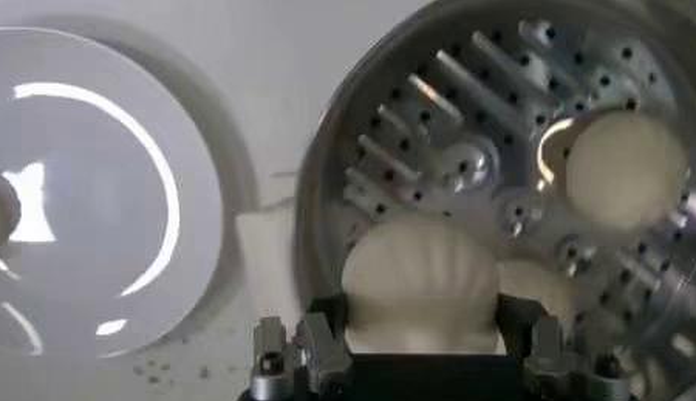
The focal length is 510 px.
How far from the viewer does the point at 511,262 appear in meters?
0.35

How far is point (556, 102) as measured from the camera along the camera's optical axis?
327 millimetres

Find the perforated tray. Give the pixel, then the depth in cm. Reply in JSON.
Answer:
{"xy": [470, 116], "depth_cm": 33.3}

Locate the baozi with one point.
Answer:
(421, 279)

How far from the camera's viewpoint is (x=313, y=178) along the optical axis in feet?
0.97

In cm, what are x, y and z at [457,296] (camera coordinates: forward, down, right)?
(22.6, 4.3, 4.9)

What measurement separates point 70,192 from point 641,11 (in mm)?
503

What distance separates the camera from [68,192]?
1.687 feet

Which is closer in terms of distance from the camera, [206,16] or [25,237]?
[206,16]

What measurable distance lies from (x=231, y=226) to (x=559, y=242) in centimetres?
31.2

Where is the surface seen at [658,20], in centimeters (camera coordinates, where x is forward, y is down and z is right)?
(27.8, -10.4, 18.0)

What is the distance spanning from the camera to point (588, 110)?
327 mm

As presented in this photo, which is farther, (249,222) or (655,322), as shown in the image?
(655,322)

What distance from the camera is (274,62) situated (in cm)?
47.6

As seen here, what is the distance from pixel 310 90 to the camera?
1.577 feet

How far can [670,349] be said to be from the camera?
1.082 feet

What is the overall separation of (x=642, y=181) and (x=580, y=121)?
5.8cm

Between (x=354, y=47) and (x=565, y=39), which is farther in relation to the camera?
(x=354, y=47)

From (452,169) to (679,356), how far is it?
0.19 metres
